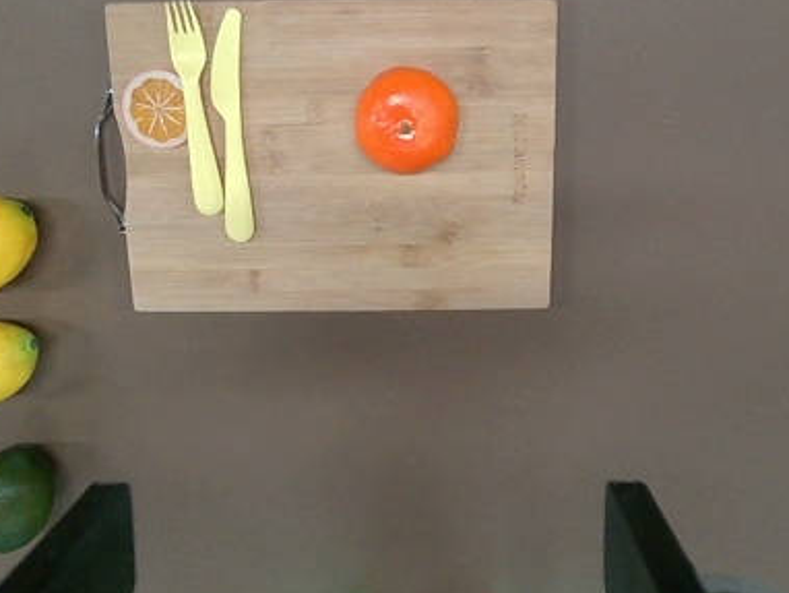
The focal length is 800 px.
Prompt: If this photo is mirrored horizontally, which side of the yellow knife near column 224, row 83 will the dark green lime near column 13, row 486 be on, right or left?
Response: right

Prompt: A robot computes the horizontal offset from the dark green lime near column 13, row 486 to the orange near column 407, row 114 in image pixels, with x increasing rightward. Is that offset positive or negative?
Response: positive

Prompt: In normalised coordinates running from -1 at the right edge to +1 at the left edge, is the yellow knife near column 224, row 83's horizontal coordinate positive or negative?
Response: positive

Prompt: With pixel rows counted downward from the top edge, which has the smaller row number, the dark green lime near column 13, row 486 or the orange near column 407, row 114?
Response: the orange

